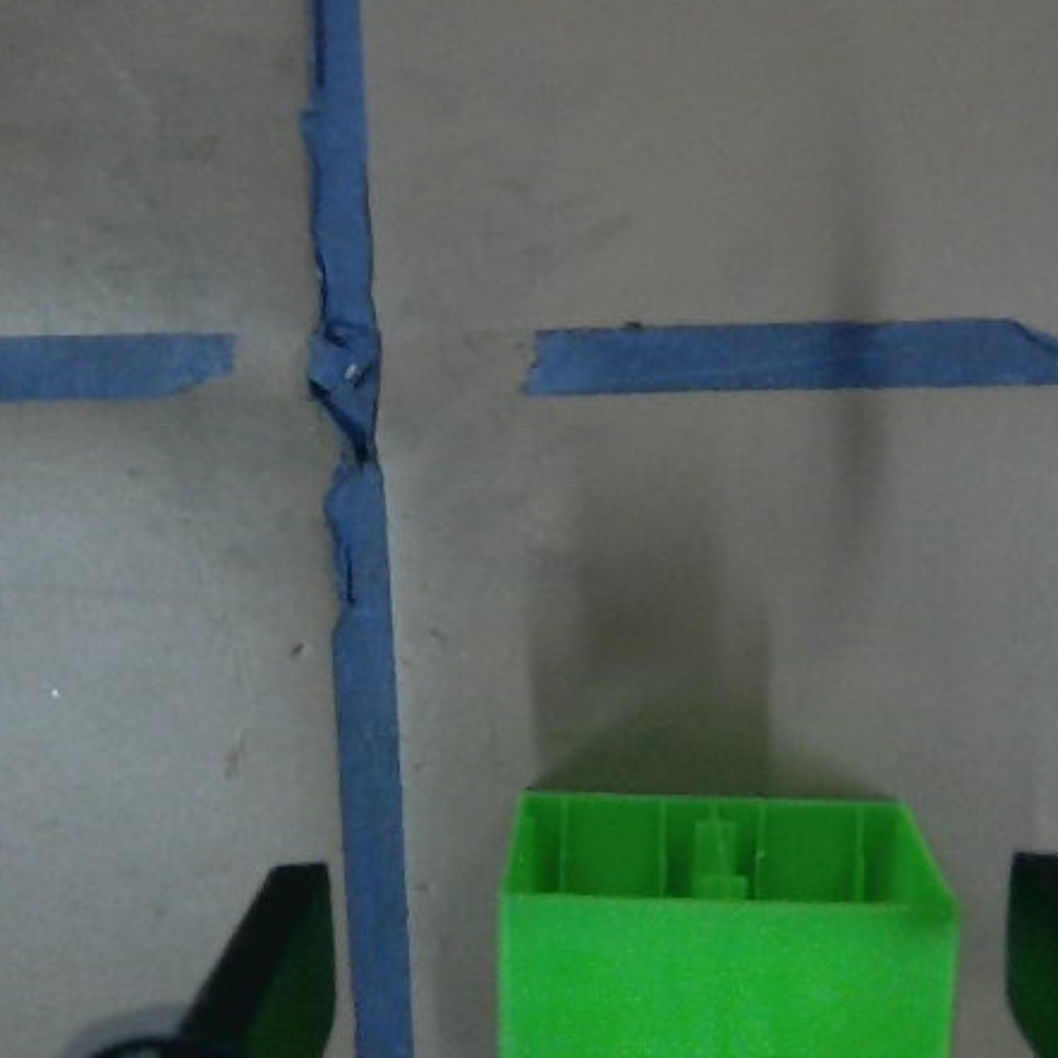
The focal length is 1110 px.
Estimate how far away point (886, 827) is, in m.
0.17
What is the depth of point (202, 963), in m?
0.19
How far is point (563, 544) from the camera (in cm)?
17.6
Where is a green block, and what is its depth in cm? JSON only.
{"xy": [676, 927], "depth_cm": 15.1}
